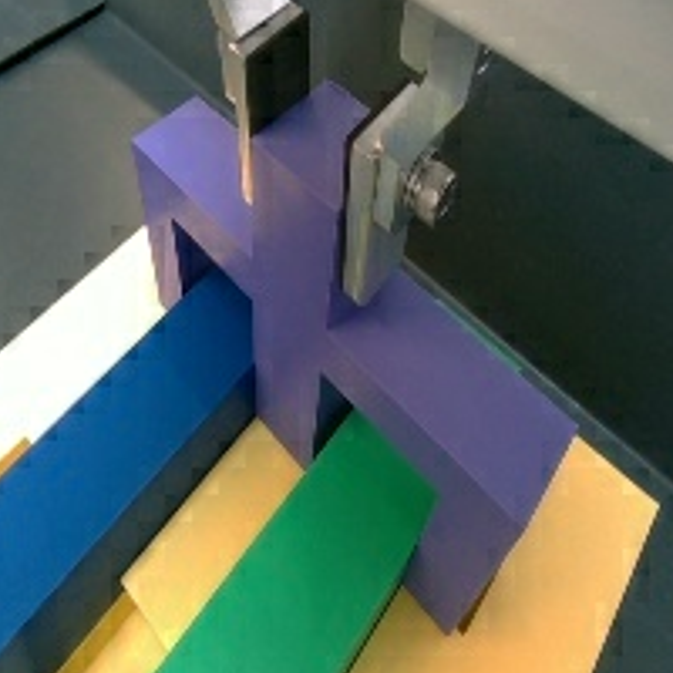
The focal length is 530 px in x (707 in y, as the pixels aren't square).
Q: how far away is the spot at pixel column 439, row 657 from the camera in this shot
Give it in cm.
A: 17.6 cm or so.
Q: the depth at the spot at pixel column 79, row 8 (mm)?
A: 415 mm.
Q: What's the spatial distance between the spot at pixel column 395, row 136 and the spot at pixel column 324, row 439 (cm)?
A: About 10.3 cm, straight-line.
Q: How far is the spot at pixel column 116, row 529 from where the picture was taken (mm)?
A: Close to 162 mm.
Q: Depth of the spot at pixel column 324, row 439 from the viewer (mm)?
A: 193 mm or so.
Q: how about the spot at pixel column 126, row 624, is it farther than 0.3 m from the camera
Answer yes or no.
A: no
